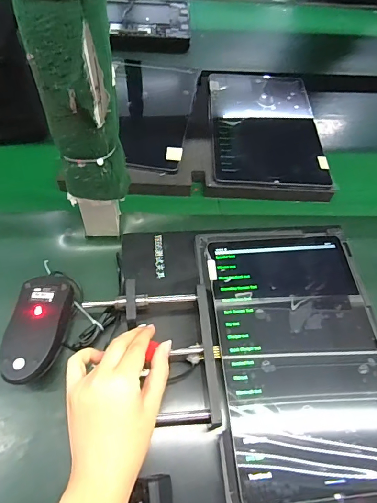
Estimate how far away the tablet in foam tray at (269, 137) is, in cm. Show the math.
Edge pixels: (205, 184), (333, 184)
Real span ≈ 20.3 cm
Span in the image = 333 − 205 = 128 px
Focal length ≈ 370 px
Distance from the camera = focal length × real span ÷ span in the image = 370 × 20.3 ÷ 128 = 58.7 cm
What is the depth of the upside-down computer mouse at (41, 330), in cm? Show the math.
Edge pixels: (58, 274), (15, 384)
Real span ≈ 12.2 cm
Span in the image = √((58 − 15)² + (384 − 274)²) = 118 px
Distance from the camera = focal length × real span ÷ span in the image = 370 × 12.2 ÷ 118 = 38.3 cm
